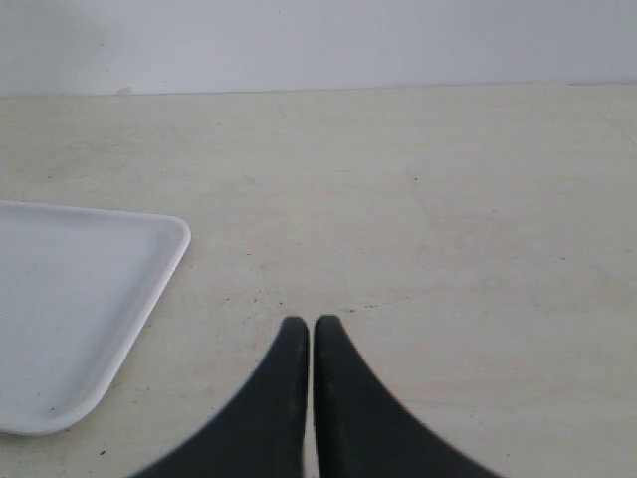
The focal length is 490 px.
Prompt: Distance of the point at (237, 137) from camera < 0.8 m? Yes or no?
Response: yes

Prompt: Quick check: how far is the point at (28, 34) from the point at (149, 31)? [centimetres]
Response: 14.6 cm

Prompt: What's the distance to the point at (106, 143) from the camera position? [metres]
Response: 0.542 m

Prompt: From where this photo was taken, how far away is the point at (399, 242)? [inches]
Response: 15.8 in

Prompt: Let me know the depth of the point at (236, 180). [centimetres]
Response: 47.8 cm

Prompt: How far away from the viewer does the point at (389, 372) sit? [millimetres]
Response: 303 mm

